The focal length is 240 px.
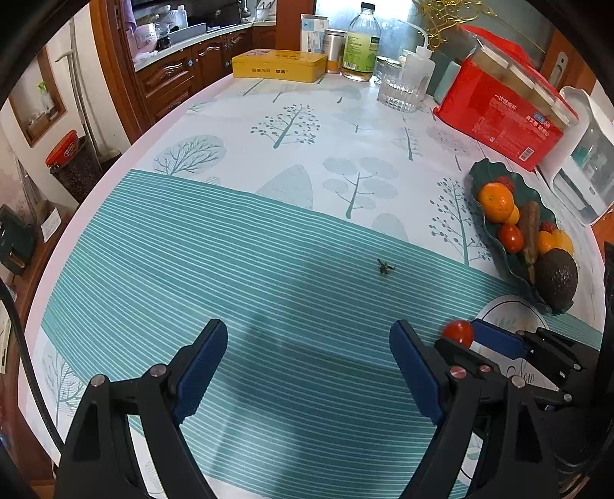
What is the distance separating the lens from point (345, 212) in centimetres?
20.7

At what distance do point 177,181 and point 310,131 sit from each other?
17.1 cm

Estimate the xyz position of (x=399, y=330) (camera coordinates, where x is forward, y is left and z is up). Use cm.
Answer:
(10.2, -4.4, -3.3)

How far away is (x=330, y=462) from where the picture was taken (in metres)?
0.11

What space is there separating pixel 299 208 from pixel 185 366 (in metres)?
0.16

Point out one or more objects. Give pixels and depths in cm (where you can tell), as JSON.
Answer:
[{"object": "white appliance", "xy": [587, 161]}, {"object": "yellow tin", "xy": [279, 65], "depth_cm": 34.0}, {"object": "bottle", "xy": [360, 46]}]

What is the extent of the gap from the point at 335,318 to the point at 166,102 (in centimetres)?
140.1

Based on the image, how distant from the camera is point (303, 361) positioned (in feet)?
0.48

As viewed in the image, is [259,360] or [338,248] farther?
[338,248]

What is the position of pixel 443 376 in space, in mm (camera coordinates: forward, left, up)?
(67, -49, -42)

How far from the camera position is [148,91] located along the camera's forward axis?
0.74 meters

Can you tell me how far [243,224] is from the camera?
0.637ft

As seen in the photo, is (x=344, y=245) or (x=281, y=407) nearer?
(x=281, y=407)

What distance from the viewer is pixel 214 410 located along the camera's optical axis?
0.12 m

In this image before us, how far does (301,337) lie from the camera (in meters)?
0.15

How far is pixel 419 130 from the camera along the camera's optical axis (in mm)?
304

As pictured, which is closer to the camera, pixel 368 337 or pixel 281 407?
pixel 281 407
